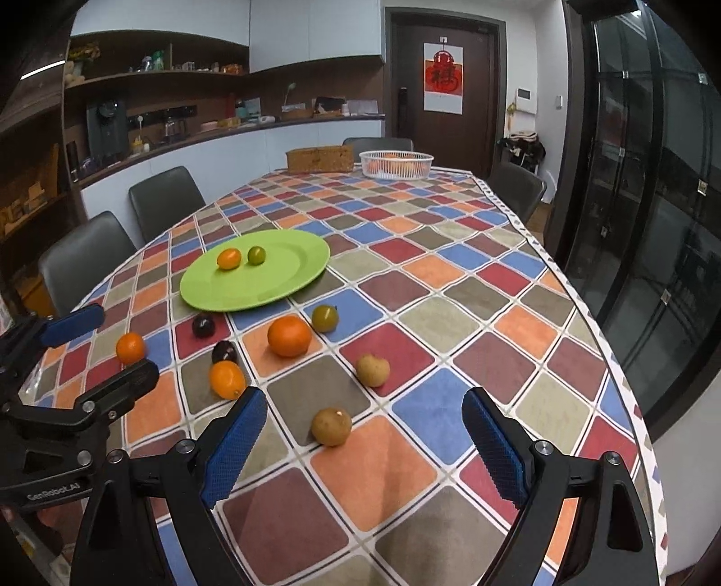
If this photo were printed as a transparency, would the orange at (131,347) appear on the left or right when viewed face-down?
right

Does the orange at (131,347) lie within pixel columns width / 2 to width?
no

